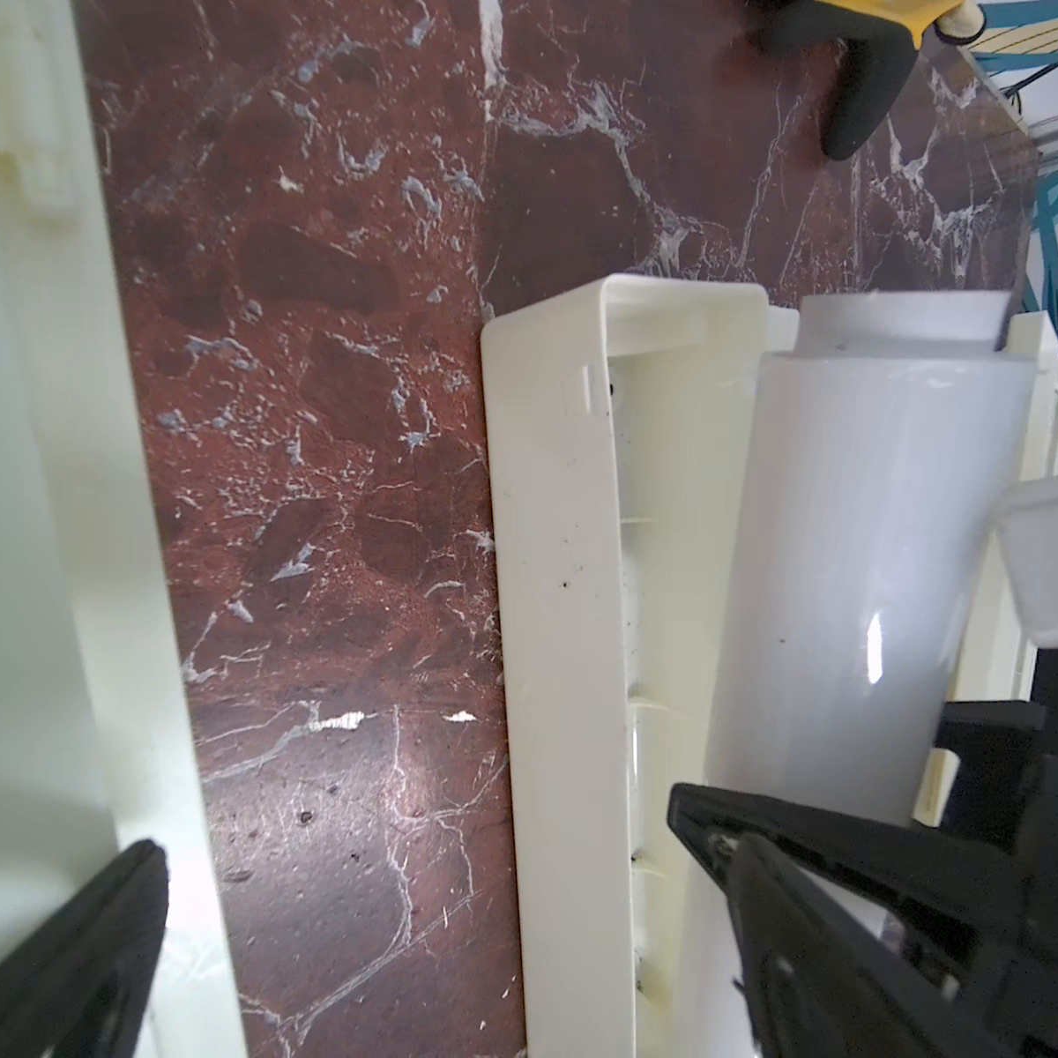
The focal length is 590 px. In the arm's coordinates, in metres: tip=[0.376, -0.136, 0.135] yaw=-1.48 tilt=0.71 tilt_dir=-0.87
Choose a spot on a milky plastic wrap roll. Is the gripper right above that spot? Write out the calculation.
Milky plastic wrap roll: pixel (890, 409)
Going straight down, the gripper lands at: (237, 668)
Error right in the image ≈ 0.106 m
Error up in the image ≈ 0.071 m
Image right, in the arm's axes = (cos(yaw), sin(yaw)) = (cos(-1.48), sin(-1.48)) = (0.091, -0.996)
Image up, in the arm's axes = (-sin(yaw), cos(yaw)) = (0.996, 0.091)
Move = error right × image right + error up × image up = 0.106 × (0.091, -0.996) + 0.071 × (0.996, 0.091) = (0.080, -0.099) m
New position = tip + move = (0.376, -0.136) + (0.080, -0.099) = (0.456, -0.235) m
Length of the move = √(0.080² + (-0.099)²) = 0.127 m
Lined up (within 0.02 m)? 0.127 ≥ 0.02, so no
